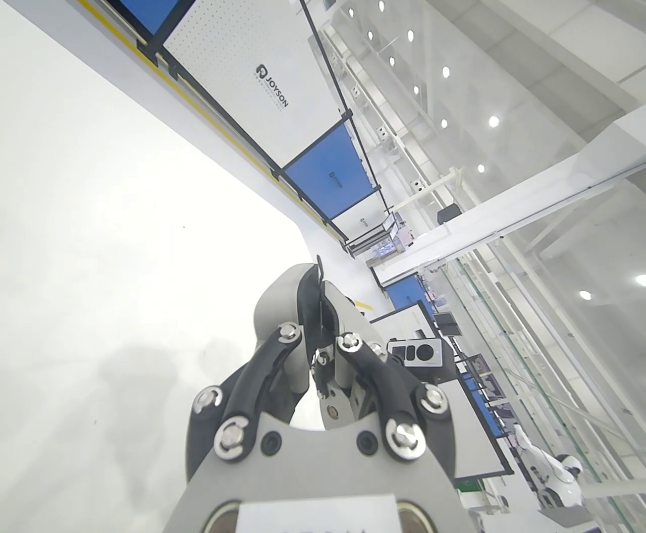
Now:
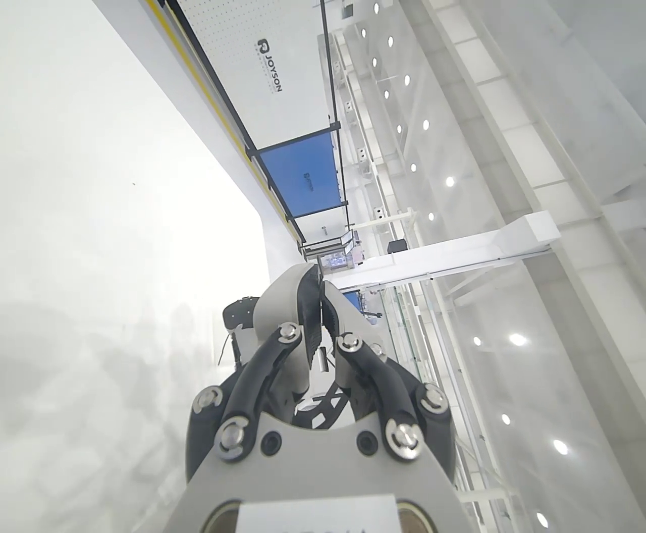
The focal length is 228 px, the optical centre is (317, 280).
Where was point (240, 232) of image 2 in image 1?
[284, 246]
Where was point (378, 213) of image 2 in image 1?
[417, 186]
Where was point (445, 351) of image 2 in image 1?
[542, 314]
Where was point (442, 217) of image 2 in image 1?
[495, 164]
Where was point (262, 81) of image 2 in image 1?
[268, 103]
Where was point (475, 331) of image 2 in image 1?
[580, 284]
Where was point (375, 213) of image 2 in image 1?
[413, 187]
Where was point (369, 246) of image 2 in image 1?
[415, 224]
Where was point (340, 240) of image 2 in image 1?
[382, 227]
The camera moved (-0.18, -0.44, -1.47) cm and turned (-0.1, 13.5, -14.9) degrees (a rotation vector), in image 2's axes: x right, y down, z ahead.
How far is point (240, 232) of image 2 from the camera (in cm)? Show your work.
In image 1: (284, 246)
Lens distortion: small
Corrected for the turn = (284, 246) rotated by (0.1, -13.5, 14.9) degrees = (238, 229)
Disparity in y = 229 - 232 = -3 px, too small to triangulate
Depth by eye ≈ 57.4 cm
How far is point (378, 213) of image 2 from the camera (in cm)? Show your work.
In image 1: (417, 186)
Lens distortion: small
Corrected for the turn = (417, 186) rotated by (0.1, -13.5, 14.9) degrees = (377, 213)
Disparity in x = 377 - 378 = -1 px, too small to triangulate
Depth by eye ≈ 485.2 cm
